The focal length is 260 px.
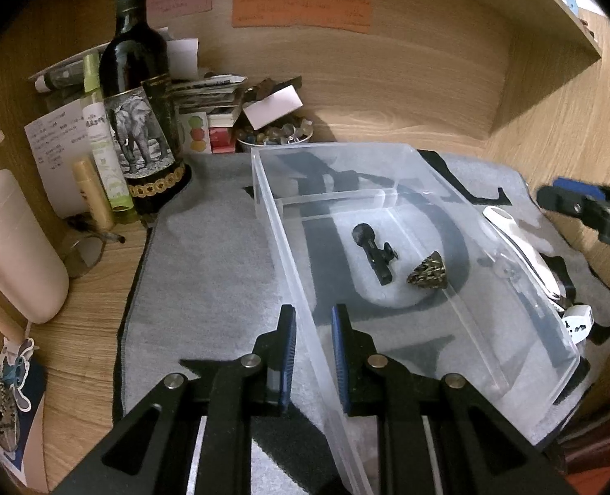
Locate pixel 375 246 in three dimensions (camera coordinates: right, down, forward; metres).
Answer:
(0.061, -0.001, 0.217)

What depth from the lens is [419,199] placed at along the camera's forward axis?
0.785 feet

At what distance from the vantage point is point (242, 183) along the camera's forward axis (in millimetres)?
287

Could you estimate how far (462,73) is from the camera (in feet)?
1.062

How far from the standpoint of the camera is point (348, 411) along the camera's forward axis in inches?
2.49

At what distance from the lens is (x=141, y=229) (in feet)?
0.844

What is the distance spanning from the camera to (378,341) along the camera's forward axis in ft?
0.564

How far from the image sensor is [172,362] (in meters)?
0.151

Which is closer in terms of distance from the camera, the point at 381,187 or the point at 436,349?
the point at 436,349

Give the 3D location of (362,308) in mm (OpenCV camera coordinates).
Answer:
(44, 48, 191)

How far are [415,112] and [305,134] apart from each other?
0.230m

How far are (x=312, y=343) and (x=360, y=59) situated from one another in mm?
409

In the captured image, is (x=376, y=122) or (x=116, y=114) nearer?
(x=116, y=114)

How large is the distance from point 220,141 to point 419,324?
0.952ft

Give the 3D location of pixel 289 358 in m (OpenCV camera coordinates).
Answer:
(-0.006, 0.039, 0.083)

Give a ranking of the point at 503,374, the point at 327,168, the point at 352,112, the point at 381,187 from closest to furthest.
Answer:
the point at 503,374 < the point at 327,168 < the point at 381,187 < the point at 352,112

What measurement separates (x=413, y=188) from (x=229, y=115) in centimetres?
22.4

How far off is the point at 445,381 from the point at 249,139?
1.068 feet

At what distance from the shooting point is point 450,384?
2.33 inches

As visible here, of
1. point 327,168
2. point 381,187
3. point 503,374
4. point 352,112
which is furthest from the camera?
point 352,112

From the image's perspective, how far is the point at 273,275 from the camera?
0.687 ft

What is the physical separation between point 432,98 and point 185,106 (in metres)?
0.410
